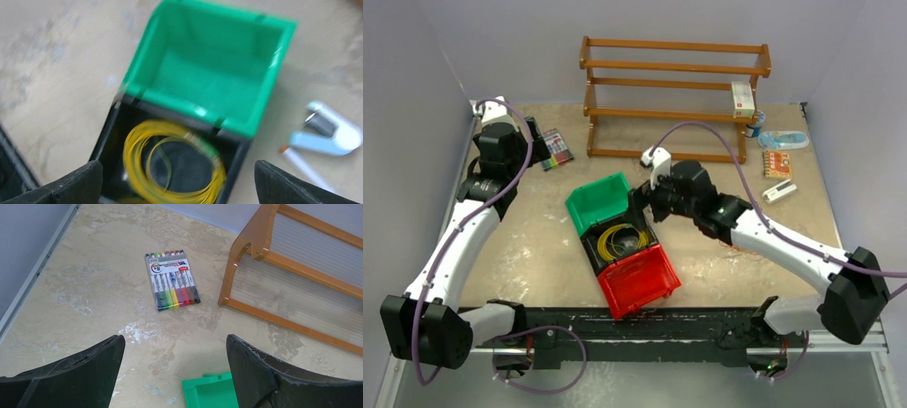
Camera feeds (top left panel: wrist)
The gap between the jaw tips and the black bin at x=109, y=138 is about 18.7 centimeters.
